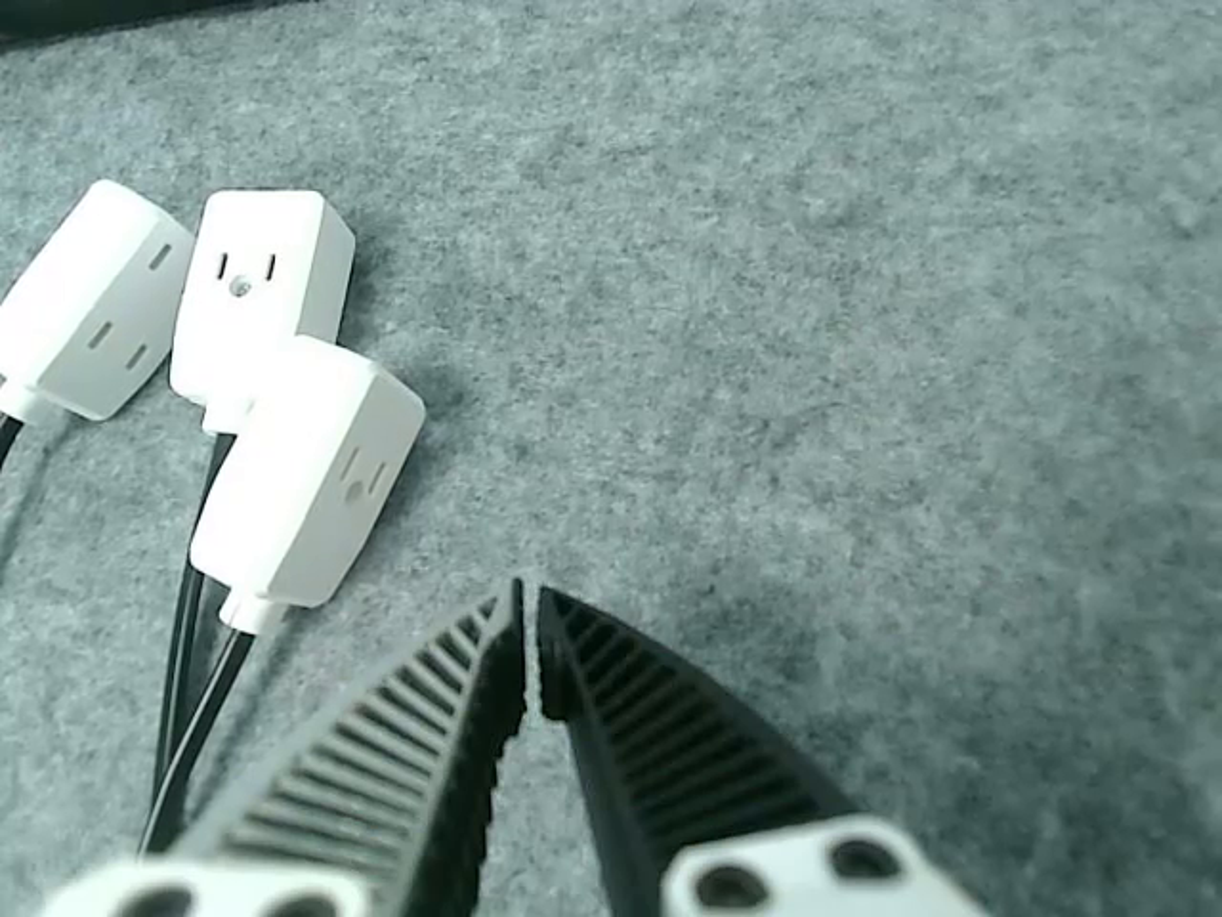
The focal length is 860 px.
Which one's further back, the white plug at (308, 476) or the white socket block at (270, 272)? the white socket block
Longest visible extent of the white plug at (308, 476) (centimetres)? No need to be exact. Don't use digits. six centimetres
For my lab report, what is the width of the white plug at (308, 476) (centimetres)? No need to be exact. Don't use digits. three centimetres
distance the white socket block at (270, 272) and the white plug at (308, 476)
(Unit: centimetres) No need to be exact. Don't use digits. six centimetres
